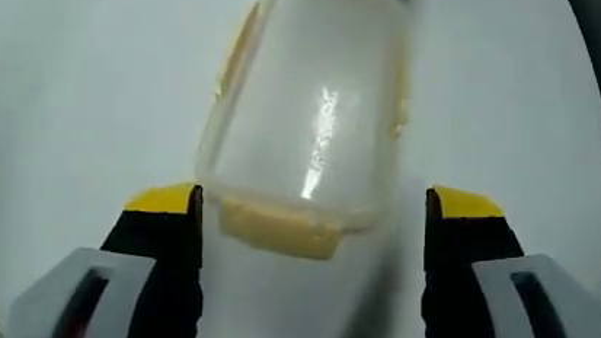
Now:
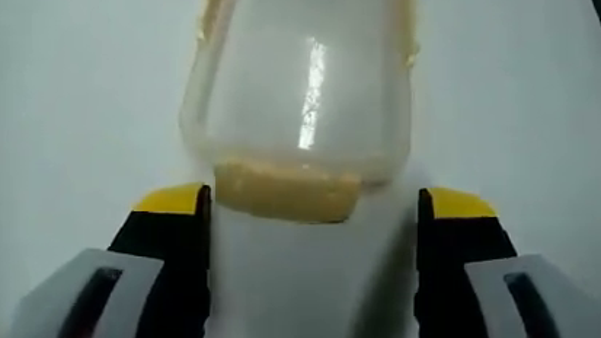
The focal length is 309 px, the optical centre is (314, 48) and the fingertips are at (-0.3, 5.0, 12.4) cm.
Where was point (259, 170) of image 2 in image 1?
[257, 211]
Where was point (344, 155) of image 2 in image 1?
[332, 206]
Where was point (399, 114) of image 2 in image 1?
[385, 173]
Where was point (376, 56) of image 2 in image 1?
[370, 123]
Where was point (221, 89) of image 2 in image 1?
[232, 139]
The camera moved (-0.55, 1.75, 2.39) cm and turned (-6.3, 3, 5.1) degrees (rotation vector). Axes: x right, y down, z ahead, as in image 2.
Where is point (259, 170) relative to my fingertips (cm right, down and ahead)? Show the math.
Same point in image 1: (257, 211)
Lens distortion: too large to triangulate
Depth ≈ 11.7 cm
Right of the camera ≈ -2.2 cm
Down from the camera ≈ 4.9 cm
Offset = (right, down, depth) - fingertips = (-2.2, 4.9, 11.7) - (-0.3, 5.0, 12.4) = (-1.9, -0.1, -0.7) cm
Between the fingers? yes
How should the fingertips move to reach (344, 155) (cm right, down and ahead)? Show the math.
Same point in image 1: (332, 206)
Lens distortion: too large to triangulate
Depth ≈ 13.9 cm
Right of the camera ≈ 1.4 cm
Down from the camera ≈ 5.0 cm
Offset = (right, down, depth) - fingertips = (1.4, 5.0, 13.9) - (-0.3, 5.0, 12.4) = (1.7, 0.0, 1.5) cm
Between the fingers? maybe
